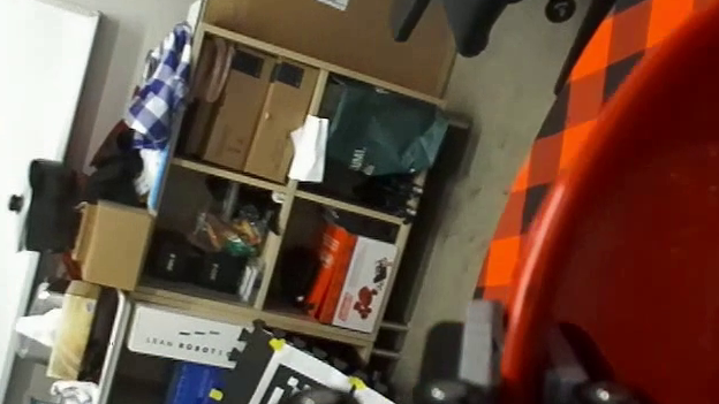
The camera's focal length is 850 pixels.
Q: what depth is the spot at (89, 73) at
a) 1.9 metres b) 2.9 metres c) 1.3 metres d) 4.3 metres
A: b
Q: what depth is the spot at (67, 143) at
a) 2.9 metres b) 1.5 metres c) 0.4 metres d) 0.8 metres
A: a
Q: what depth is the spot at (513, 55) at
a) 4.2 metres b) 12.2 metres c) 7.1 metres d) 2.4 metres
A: d
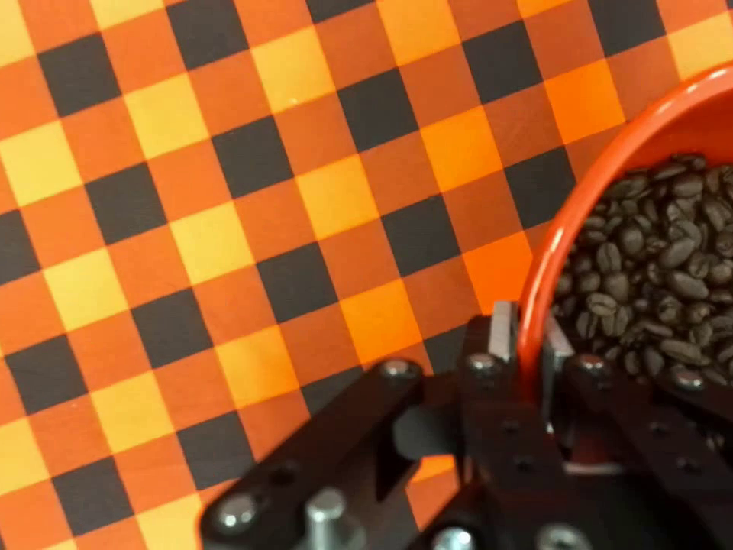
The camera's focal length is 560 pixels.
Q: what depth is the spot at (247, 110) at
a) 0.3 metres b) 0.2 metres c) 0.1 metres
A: a
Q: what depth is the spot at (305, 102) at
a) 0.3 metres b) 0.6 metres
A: a
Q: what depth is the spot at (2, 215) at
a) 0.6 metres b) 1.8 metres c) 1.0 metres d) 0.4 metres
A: d
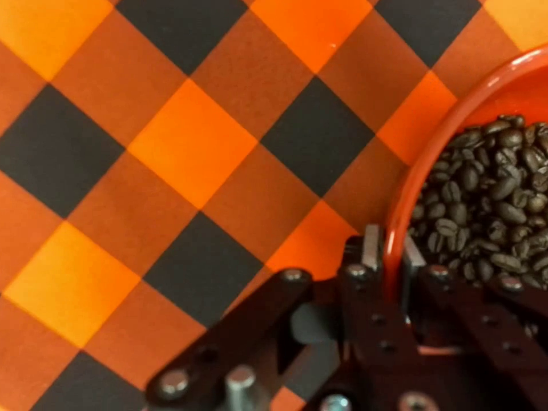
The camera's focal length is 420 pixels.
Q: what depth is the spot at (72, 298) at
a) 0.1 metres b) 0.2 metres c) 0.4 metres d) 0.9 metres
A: b
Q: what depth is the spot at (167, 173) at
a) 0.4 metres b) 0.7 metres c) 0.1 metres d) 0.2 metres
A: d
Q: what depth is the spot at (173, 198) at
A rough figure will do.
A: 0.2 metres
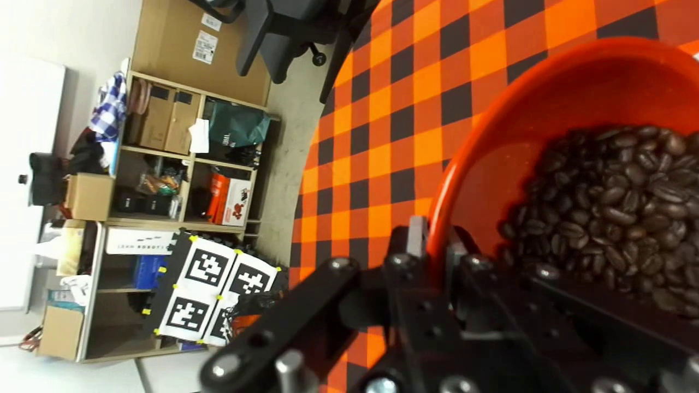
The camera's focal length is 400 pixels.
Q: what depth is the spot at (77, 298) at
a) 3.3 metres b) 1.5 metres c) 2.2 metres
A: c
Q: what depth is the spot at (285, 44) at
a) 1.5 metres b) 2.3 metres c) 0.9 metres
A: a
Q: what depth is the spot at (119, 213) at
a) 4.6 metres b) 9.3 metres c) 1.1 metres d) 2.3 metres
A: d
